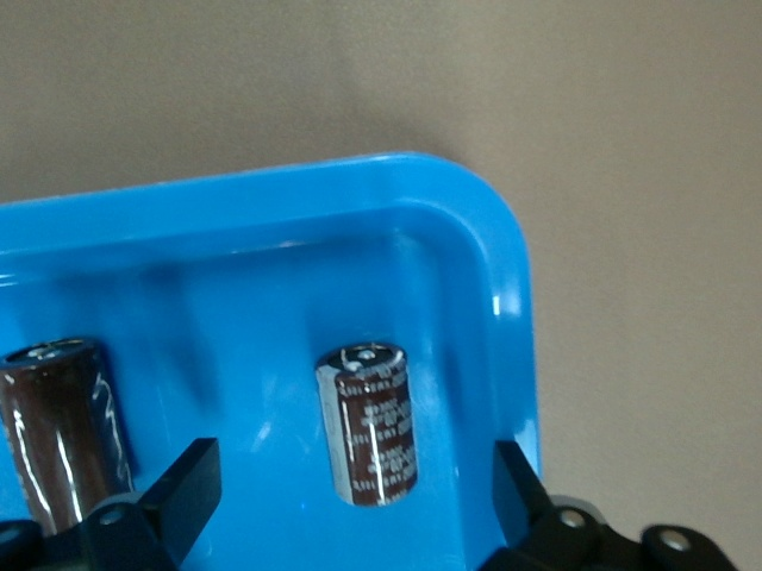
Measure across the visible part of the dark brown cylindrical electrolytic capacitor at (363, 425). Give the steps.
Physical size ≈ 2.7 cm
Opposite edges: (327, 432), (411, 418)
Size in the image = √((411 − 327)² + (432 − 418)²) = 85 px
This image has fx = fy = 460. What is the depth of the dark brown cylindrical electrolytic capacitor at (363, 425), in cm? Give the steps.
Depth = focal length × physical size / size in the image = 460 × 2.7 / 85 = 14.6 cm
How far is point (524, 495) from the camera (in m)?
0.116
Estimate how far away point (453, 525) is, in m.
0.184
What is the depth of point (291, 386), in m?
0.169
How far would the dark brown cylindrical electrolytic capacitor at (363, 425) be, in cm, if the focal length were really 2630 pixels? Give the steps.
Depth = focal length × physical size / size in the image = 2630 × 2.7 / 85 = 83.5 cm
